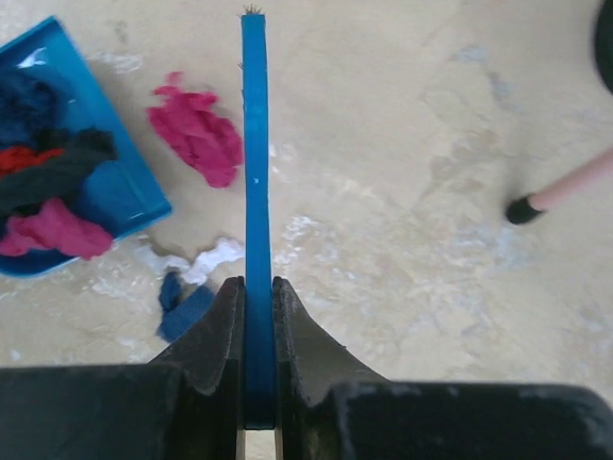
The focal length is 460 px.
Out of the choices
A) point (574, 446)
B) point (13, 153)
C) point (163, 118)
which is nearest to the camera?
point (574, 446)

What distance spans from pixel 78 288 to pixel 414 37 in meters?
0.297

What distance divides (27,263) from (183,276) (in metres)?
0.103

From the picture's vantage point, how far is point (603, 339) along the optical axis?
1.397 feet

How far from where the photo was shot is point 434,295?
1.244 ft

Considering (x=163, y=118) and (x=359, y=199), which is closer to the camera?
(x=163, y=118)

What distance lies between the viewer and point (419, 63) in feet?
1.111

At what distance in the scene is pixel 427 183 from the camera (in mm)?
358

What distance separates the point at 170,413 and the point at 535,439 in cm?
2.6

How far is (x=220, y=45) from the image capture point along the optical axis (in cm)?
30.5

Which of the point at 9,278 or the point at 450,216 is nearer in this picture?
the point at 9,278

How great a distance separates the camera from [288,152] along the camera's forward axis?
33.0cm

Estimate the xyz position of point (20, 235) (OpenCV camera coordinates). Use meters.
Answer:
(-0.157, 0.003, 0.238)

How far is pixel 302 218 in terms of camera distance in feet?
1.120

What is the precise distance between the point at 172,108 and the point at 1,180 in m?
0.110

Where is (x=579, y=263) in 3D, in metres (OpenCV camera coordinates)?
(0.226, 0.028, 0.404)

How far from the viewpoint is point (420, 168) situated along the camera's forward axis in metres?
0.355

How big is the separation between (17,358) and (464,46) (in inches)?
15.50

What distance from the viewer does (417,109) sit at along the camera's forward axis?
345mm

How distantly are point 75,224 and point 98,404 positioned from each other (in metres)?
0.239

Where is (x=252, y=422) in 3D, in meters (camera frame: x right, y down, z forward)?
(-0.011, 0.037, 0.089)

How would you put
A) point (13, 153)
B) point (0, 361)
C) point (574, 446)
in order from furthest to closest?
1. point (0, 361)
2. point (13, 153)
3. point (574, 446)

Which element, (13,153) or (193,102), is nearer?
(13,153)
